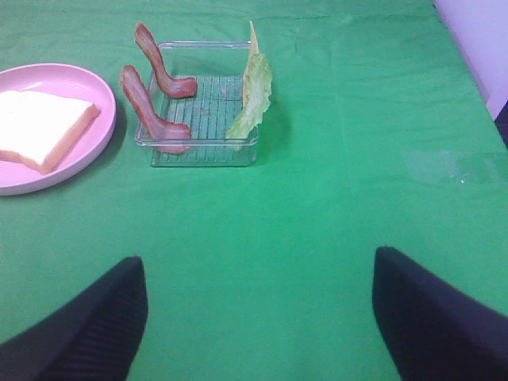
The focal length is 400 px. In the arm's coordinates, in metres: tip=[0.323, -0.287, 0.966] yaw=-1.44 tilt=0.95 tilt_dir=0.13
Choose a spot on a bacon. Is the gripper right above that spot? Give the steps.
Bacon: pixel (177, 87)
Spot straight below the gripper: below the image
Gap right in the image: about -0.093 m
Gap up in the image: about 0.351 m
Image right, in the arm's axes = (cos(yaw), sin(yaw)) = (cos(-1.44), sin(-1.44)) = (0.130, -0.991)
Image up, in the arm's axes = (-sin(yaw), cos(yaw)) = (0.991, 0.130)
Move = gap right * image right + gap up * image up = -0.093 * (0.130, -0.991) + 0.351 * (0.991, 0.130) = (0.336, 0.138) m
Target = tip + move = (0.323, -0.287) + (0.336, 0.138) = (0.659, -0.149) m
Distance to move = sqrt(0.336^2 + 0.138^2) = 0.363 m
Lined up (within 0.02 m)? 0.363 >= 0.02, so no
